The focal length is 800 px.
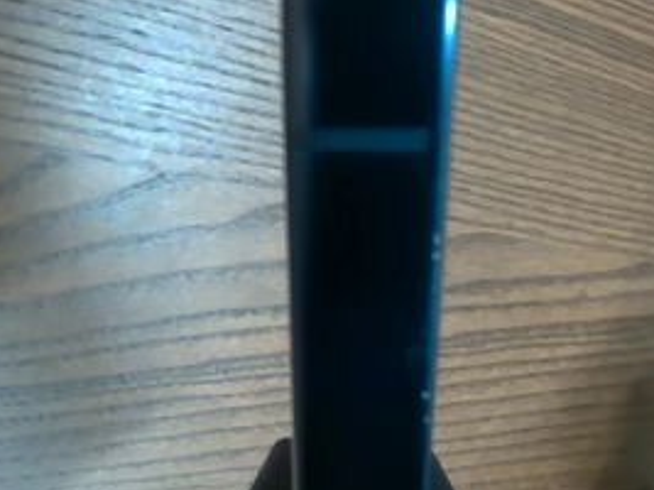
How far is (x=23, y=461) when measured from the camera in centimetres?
24.9

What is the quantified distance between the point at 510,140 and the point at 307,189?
0.895 ft

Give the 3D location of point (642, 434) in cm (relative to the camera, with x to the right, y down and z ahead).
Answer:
(15.3, 9.1, 38.0)

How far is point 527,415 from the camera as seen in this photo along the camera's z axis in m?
0.34

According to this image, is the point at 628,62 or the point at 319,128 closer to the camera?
the point at 319,128

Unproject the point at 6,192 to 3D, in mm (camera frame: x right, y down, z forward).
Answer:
(-91, -15, 233)

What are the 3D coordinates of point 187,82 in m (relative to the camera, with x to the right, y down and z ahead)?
(-0.043, -0.051, 0.250)

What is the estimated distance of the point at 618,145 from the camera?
0.34m

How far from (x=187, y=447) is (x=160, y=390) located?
2.3 cm

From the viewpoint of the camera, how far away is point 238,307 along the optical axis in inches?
10.72

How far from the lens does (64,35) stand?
231 mm

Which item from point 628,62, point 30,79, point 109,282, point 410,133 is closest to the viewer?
point 410,133

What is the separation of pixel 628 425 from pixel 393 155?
364mm

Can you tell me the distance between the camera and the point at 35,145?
234 millimetres

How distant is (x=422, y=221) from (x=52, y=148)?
0.20 meters

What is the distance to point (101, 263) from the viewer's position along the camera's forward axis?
0.25 meters

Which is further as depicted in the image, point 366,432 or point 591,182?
point 591,182

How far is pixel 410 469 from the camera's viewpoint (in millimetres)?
61

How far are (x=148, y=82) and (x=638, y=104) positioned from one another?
0.21m

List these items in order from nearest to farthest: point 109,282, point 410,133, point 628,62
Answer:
point 410,133 < point 109,282 < point 628,62

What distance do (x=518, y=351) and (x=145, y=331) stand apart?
0.516ft

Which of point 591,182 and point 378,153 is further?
point 591,182

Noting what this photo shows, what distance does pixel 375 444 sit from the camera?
60mm
